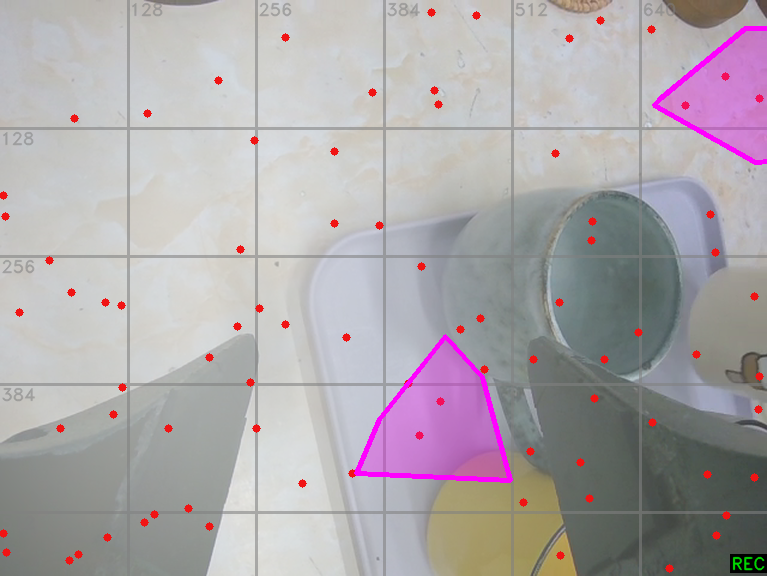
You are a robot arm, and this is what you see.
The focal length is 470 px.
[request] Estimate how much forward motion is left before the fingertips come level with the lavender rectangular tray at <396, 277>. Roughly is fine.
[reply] 3in
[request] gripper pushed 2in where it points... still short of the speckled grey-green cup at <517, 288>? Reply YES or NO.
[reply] NO
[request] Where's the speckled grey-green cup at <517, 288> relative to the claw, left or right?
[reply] right
